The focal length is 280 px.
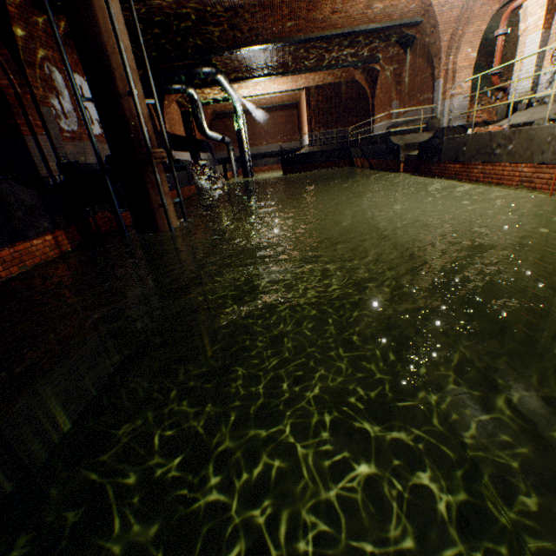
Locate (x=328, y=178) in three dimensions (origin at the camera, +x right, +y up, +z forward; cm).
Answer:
(377, 739, 2064)

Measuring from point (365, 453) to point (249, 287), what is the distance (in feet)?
27.5

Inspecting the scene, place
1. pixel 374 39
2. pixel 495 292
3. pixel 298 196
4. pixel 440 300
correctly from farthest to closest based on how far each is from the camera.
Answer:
pixel 298 196 > pixel 374 39 > pixel 440 300 > pixel 495 292

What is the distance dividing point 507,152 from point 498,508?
684 centimetres

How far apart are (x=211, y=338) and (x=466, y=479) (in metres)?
6.82

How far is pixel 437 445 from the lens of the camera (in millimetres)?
5195

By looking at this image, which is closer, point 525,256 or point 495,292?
point 525,256

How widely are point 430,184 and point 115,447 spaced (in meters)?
11.6

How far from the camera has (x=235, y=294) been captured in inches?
471

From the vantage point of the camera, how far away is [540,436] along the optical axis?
478cm

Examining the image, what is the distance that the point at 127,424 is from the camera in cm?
594

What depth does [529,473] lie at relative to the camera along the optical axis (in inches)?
175

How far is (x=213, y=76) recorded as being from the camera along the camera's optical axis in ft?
45.3

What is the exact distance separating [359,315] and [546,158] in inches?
238

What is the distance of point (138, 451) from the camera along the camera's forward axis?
5.50 m

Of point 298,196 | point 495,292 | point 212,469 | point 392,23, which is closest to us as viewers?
point 212,469

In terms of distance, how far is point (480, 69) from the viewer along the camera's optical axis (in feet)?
48.7

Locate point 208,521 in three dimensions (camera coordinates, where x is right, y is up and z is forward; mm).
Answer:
(-1141, -3975, 4535)

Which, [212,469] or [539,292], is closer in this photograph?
[212,469]

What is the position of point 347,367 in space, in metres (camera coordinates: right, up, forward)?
(1.91, -2.43, 7.57)

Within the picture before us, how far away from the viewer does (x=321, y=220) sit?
2114 cm

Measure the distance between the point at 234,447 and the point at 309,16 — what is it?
14.1 m

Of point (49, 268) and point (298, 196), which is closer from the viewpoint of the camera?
point (49, 268)
